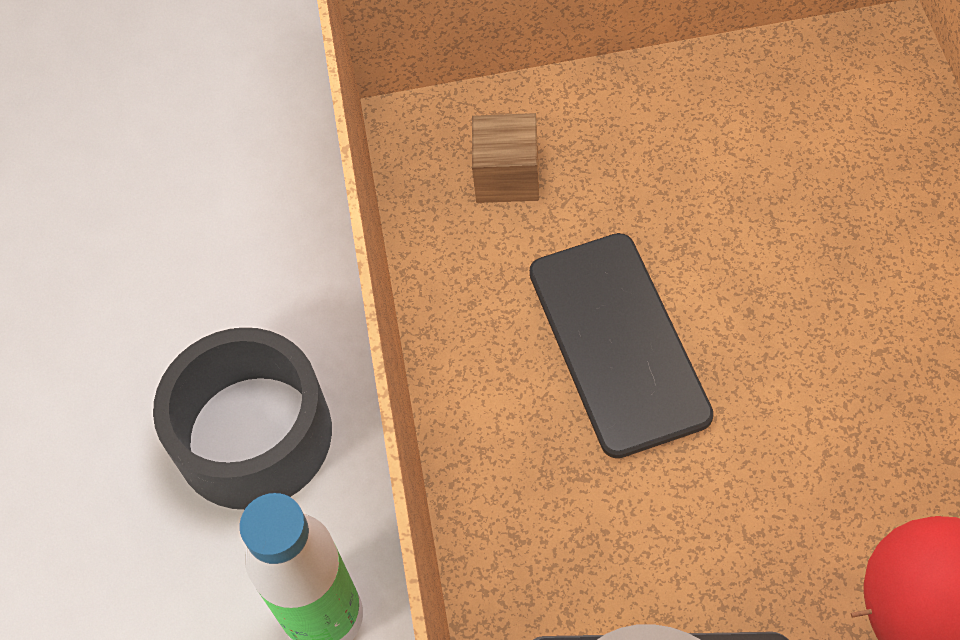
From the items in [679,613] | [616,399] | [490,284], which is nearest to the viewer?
[679,613]

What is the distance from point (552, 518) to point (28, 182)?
0.427 m

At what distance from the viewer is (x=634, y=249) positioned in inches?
32.67

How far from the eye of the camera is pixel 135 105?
3.044 ft

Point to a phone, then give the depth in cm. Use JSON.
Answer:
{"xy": [620, 346], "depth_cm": 79.7}

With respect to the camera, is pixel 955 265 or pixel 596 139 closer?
pixel 955 265

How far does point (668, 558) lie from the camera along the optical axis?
74.0cm

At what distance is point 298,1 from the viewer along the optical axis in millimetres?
965

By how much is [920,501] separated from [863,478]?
0.033m

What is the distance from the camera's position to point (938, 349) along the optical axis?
791mm

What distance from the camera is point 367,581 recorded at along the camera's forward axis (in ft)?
2.454

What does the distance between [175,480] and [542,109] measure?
1.121 ft

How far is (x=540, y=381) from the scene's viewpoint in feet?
2.620

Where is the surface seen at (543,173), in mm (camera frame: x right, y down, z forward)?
(41, -95, 873)

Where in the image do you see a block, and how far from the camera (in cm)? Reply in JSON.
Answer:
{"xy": [505, 158], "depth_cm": 83.1}

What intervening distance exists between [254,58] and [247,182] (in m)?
0.107

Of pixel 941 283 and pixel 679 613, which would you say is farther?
pixel 941 283

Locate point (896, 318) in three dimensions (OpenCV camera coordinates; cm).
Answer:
(25.0, -0.1, 80.3)

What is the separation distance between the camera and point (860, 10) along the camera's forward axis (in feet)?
3.024
